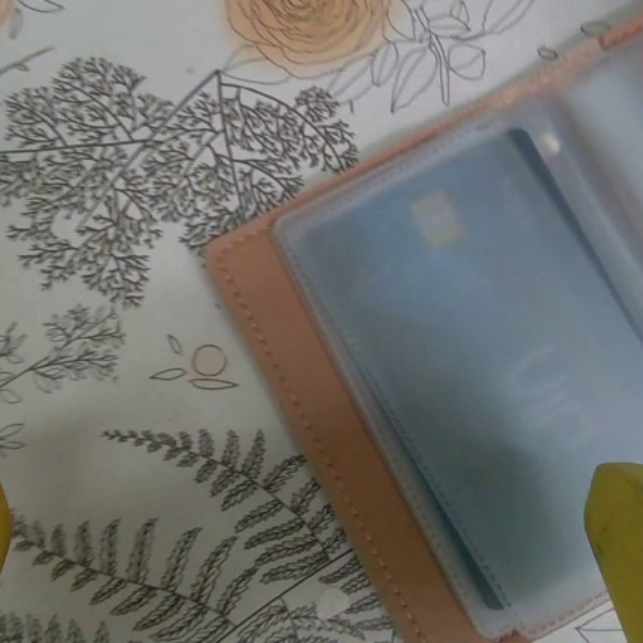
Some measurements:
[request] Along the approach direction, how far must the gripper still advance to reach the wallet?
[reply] 38 millimeters
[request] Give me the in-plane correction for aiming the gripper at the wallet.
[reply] right: 45 millimeters and up: 15 millimeters
